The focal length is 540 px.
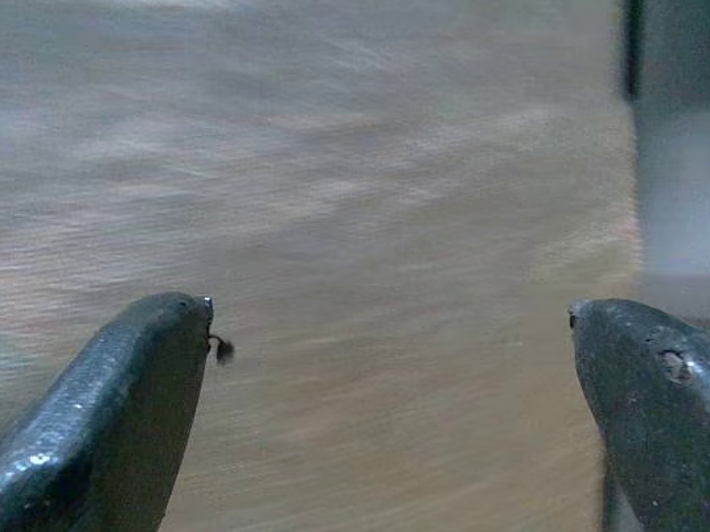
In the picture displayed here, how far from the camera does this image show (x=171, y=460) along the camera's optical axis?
0.083 meters

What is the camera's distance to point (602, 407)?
0.297 feet

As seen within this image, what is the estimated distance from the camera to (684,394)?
0.068 meters

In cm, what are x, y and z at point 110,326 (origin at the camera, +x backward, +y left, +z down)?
(-7.7, 3.5, 0.9)

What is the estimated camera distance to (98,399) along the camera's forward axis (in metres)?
0.063

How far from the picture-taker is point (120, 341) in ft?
0.236

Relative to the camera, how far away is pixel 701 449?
0.066m

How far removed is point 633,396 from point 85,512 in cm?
7.4

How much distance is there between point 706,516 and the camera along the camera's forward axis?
0.066 m

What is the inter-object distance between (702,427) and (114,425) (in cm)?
7.1

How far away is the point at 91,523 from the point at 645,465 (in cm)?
7.5

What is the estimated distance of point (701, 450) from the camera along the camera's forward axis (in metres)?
0.066

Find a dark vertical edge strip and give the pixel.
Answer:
[682, 119]

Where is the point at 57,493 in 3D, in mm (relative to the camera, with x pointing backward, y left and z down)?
(-55, 31, 24)
